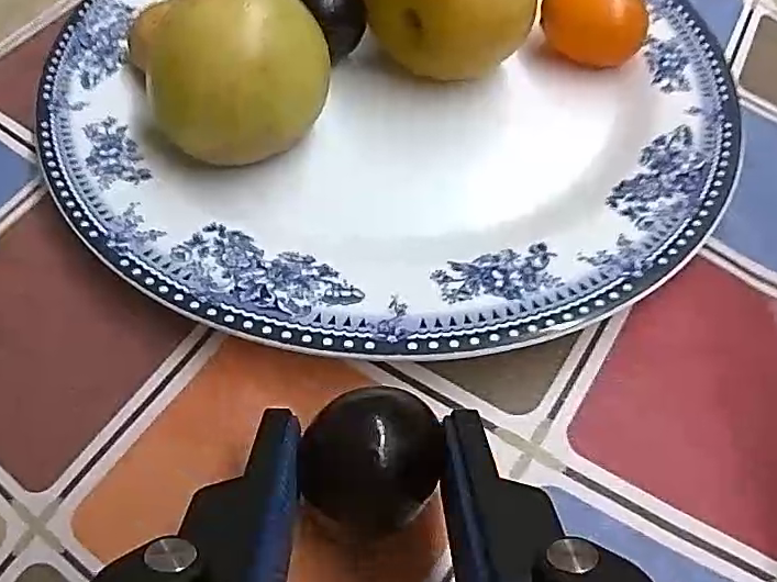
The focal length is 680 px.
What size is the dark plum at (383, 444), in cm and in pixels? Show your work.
Real size ≈ 2.6 cm
Endpoints: (326, 518), (418, 399)
Size in pixels = sqrt((418 - 326)^2 + (518 - 399)^2) = 150 px
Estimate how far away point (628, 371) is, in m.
0.149
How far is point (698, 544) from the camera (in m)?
0.125
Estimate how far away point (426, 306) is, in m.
0.145
